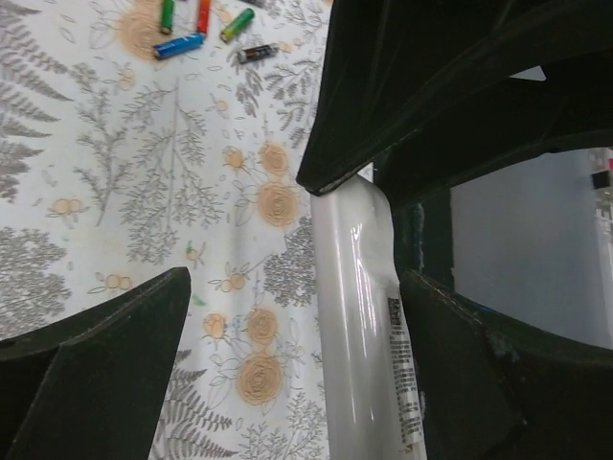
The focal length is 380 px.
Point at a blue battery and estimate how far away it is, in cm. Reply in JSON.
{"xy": [190, 42], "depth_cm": 31.1}
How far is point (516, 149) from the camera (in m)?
0.149
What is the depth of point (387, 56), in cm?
12.7
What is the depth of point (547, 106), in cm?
14.3
